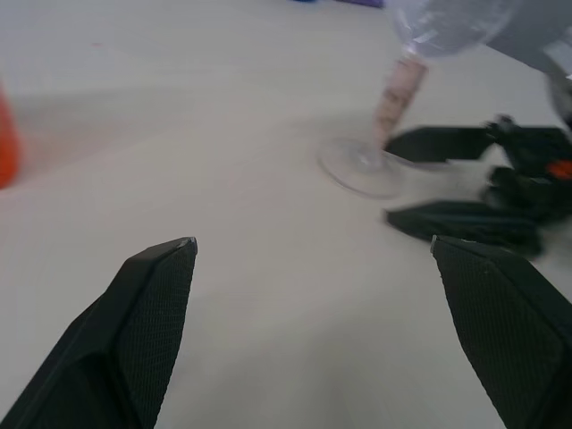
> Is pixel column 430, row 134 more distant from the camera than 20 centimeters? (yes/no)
Yes
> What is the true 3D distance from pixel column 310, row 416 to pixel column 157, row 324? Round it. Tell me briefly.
It's about 6 centimeters.
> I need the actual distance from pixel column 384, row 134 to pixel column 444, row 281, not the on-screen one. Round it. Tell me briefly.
They're about 18 centimeters apart.
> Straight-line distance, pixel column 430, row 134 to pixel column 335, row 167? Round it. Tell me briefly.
8 centimeters or so.
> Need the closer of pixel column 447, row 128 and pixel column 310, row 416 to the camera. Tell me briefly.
Pixel column 310, row 416 is in front.
